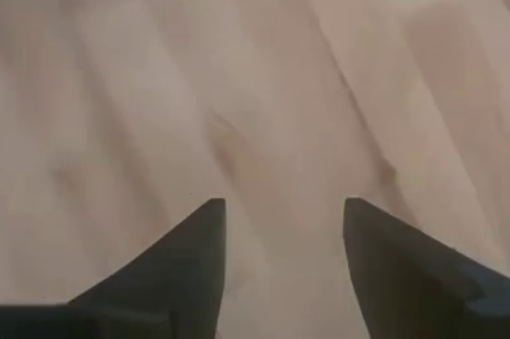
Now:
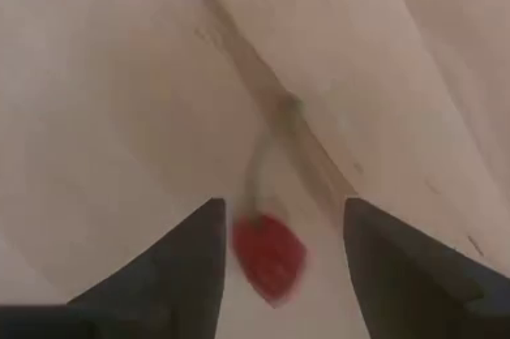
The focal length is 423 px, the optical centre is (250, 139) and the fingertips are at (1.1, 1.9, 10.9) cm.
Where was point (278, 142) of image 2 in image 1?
[382, 192]
